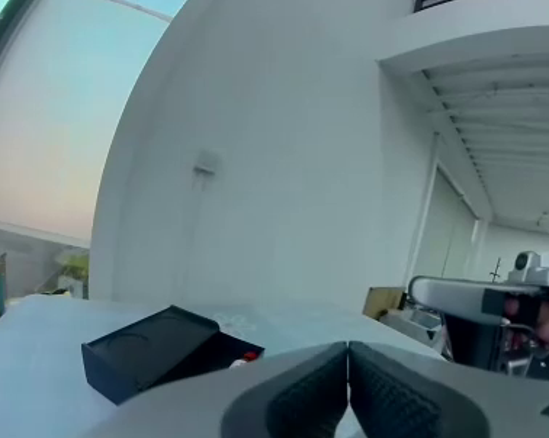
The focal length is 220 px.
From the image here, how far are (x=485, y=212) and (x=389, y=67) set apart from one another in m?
4.317

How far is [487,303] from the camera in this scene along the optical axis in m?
0.100

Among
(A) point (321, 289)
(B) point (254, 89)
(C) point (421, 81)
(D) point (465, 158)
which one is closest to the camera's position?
(B) point (254, 89)

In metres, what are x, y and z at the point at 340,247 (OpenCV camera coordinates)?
(0.414, 0.181, 1.350)

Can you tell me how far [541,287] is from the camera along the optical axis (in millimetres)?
75

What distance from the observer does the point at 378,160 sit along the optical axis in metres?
1.439

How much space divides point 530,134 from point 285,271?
8.874ft

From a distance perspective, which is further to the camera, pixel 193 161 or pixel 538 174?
pixel 538 174

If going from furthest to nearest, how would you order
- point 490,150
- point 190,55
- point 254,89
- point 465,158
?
point 465,158 → point 490,150 → point 254,89 → point 190,55

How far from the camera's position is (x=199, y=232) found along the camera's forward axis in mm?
960

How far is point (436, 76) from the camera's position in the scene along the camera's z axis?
139.7 cm

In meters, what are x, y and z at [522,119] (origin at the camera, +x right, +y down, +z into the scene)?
(2.188, -1.051, 1.114)

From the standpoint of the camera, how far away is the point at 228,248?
102.4 centimetres

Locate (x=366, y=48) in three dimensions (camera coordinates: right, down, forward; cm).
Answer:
(55.3, -123.3, 125.5)

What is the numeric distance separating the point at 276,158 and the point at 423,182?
1609 mm

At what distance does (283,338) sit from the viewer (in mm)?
594

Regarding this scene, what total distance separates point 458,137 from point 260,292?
8.916 feet

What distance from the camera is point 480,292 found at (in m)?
0.106

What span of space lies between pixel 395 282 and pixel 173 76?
2126 millimetres

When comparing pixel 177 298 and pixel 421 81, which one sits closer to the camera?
pixel 177 298

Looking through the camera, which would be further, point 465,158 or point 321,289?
point 465,158

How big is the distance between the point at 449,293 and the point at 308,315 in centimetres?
73.3

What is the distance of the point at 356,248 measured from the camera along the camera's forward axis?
1431 mm
